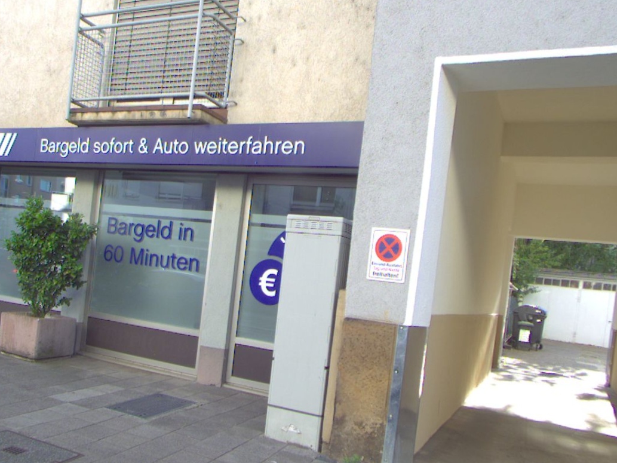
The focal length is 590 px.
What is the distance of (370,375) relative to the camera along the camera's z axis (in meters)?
4.64

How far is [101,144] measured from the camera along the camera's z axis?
7.10 metres

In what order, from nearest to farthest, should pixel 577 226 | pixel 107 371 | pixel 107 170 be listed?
pixel 107 371, pixel 107 170, pixel 577 226

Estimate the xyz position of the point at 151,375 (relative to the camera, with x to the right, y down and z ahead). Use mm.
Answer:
(-1919, 1689, 6922)

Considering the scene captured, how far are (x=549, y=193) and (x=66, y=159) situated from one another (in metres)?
10.9

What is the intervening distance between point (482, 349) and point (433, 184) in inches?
242

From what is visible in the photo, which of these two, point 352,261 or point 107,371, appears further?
point 107,371

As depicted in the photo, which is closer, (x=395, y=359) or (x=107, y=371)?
(x=395, y=359)

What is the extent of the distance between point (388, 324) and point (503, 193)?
6872 mm

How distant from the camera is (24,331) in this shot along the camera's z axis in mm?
6737

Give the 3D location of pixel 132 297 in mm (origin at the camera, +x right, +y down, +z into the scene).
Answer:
(-2283, 821, 7417)

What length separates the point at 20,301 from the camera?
8036 mm

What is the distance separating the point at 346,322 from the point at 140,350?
11.5 ft

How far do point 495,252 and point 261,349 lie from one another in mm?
5588

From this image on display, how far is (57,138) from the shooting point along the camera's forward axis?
7.40 meters

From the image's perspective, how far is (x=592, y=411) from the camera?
925 cm

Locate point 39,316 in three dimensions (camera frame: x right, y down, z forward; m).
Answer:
(-3.42, 1.03, 7.10)

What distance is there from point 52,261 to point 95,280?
0.77 m

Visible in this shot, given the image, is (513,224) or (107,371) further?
(513,224)

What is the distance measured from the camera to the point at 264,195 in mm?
7323

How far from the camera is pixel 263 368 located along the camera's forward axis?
658 cm

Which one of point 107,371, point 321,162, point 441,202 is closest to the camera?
point 441,202

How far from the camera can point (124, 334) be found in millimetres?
7341
